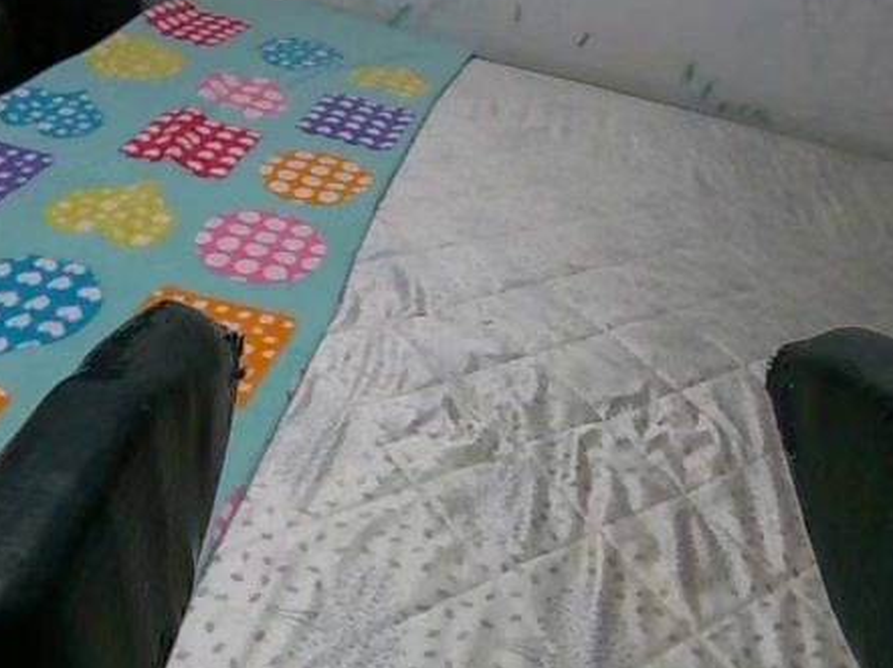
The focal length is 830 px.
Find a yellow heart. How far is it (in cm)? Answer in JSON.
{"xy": [132, 216], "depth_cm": 83.5}
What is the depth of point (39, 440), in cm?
6.6
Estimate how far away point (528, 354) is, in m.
0.771
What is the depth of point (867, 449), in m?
0.082
